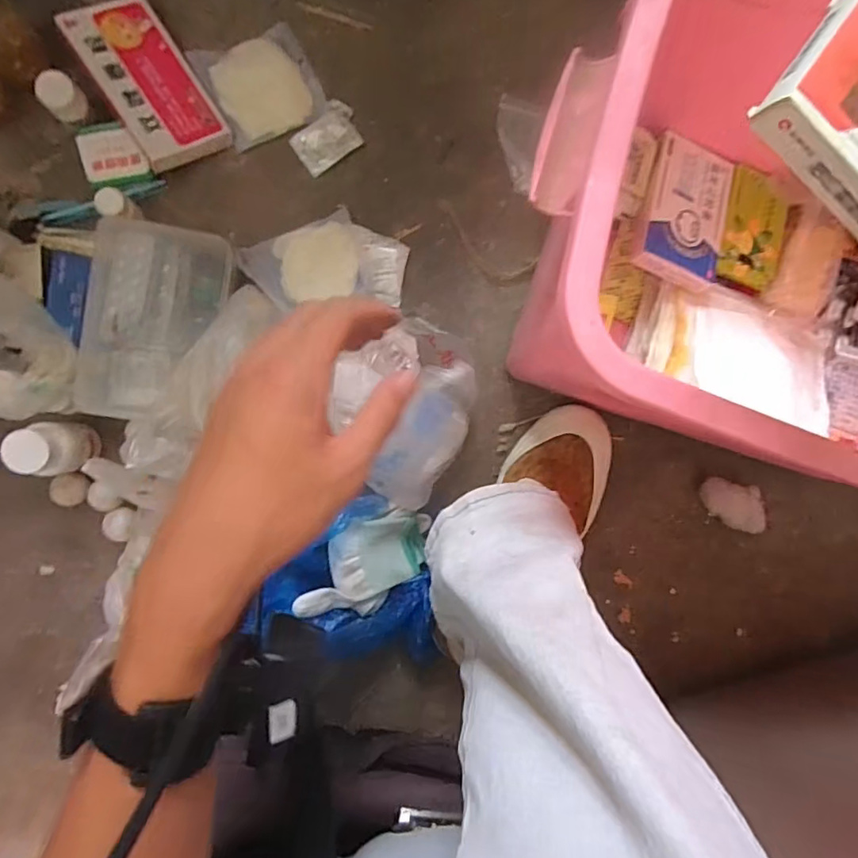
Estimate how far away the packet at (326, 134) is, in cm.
52.9
